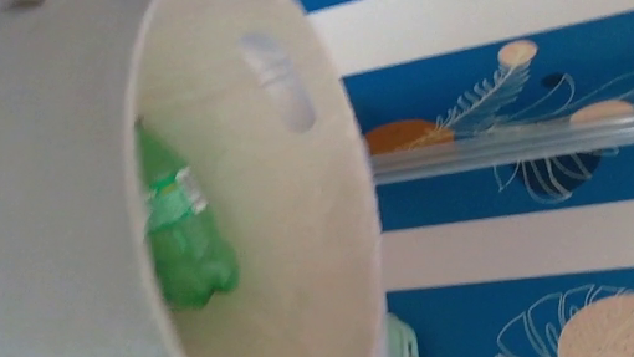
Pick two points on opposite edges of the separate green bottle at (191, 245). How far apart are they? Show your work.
Actual size ≈ 12.7 cm
Opposite edges: (165, 143), (206, 304)
Size in pixels = √((206 - 165)² + (304 - 143)²) = 166 px
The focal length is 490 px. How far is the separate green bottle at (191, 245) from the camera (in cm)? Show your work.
Distance from the camera = focal length · actual size / size in pixels = 490 · 12.7 / 166 = 37.5 cm
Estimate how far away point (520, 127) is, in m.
0.837
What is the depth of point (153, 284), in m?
0.151
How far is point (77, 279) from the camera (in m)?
0.153
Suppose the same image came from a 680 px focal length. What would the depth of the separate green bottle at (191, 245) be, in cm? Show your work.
Distance from the camera = focal length · actual size / size in pixels = 680 · 12.7 / 166 = 52.0 cm
